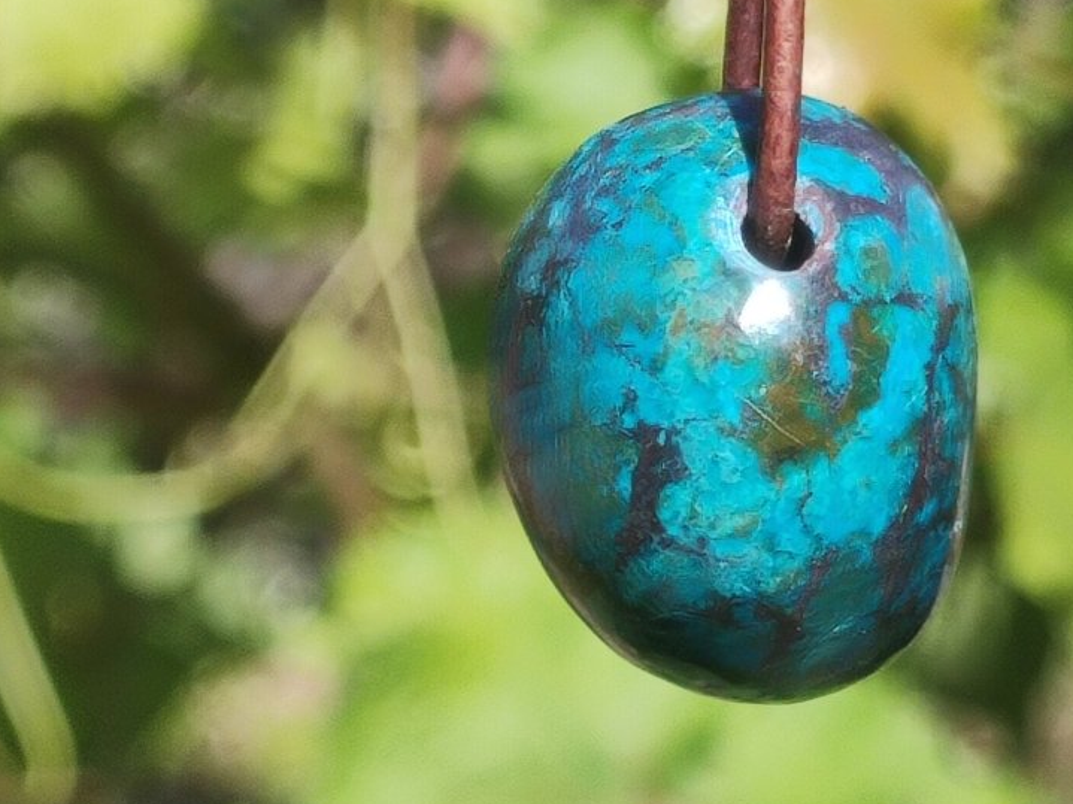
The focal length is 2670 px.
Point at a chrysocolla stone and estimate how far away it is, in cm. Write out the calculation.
Position in the image: (740, 402)
Opposite edges: (691, 102), (782, 697)
Size in the image = √((782 − 691)² + (697 − 102)²) = 602 px
True size ≈ 3.0 cm
Depth = focal length × true size / size in the image = 2670 × 3.0 / 602 = 13.3 cm
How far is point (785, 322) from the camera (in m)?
0.130
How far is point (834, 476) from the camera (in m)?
0.132
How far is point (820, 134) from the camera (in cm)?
13.5
